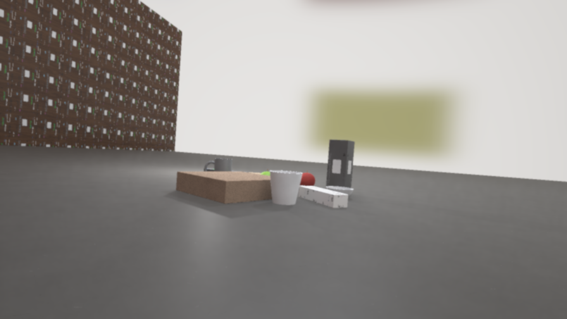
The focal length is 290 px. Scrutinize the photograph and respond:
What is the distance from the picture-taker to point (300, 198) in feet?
2.911

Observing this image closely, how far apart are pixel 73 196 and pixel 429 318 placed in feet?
2.418

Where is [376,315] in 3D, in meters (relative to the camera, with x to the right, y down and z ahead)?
(0.079, 0.134, 0.252)

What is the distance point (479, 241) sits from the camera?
1.731 feet

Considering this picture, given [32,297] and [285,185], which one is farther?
[285,185]

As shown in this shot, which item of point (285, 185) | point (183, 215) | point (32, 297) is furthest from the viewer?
point (285, 185)

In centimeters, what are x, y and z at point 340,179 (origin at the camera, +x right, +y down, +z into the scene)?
(19.7, 6.9, 102.2)

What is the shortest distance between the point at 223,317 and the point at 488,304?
254 millimetres

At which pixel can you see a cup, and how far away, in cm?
[285, 187], 74.9 cm

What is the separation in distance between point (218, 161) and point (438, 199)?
83.5cm

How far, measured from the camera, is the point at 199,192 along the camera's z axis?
79.0 centimetres

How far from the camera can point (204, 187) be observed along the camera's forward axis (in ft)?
2.540

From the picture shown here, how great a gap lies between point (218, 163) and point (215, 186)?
1.169 feet

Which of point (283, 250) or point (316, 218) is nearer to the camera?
point (283, 250)

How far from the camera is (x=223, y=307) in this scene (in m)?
0.247

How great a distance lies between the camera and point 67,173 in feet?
3.553

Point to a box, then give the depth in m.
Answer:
(324,196), 0.797 m

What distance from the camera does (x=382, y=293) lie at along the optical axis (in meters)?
0.295

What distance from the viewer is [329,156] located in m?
1.046
